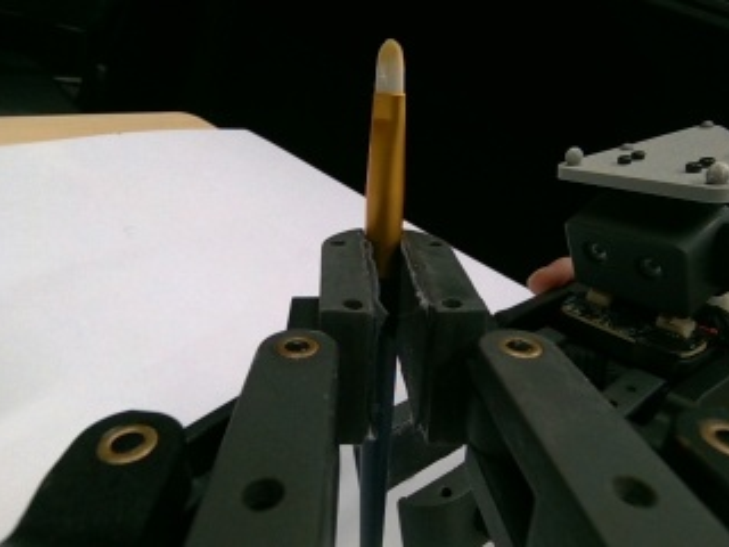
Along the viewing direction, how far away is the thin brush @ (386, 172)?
10.3 cm

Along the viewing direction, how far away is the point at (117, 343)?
26.8 cm

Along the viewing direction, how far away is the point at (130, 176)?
42.4 cm

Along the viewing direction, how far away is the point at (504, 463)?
7.6 cm

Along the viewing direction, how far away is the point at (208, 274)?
35.1 cm

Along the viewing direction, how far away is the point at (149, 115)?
60.6 cm

